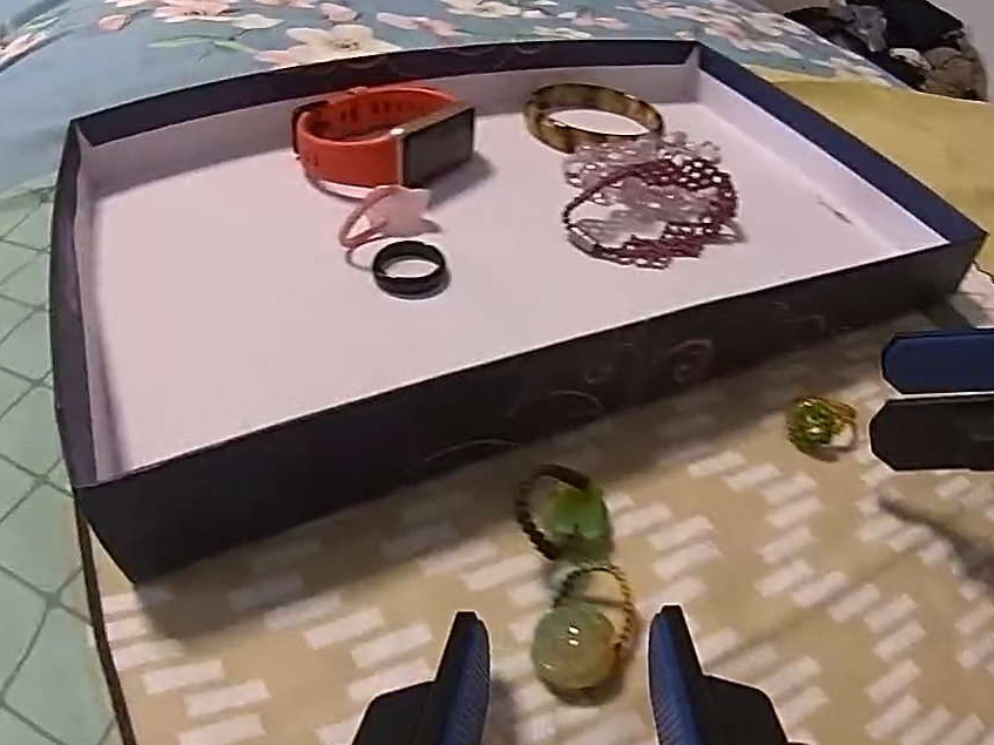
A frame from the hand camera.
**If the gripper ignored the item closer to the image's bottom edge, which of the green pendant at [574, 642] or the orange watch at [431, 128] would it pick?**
the orange watch

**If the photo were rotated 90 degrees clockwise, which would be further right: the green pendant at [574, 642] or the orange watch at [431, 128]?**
the orange watch

